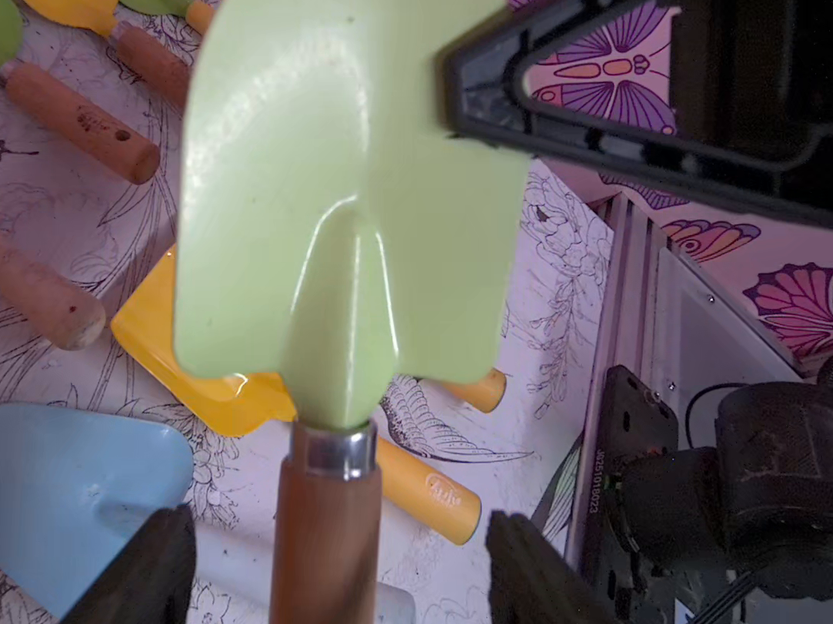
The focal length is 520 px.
1. Where is the pale green shovel near (344, 215) vertically relative to where my hand is pointing, in the wrist camera image (inches)? A rough figure will do.
up by 2 inches
2. Robot, how far forward along the gripper's pointing direction is the pale green shovel near (344, 215) from your fingertips (inches)? A rough figure will do.
1 inch
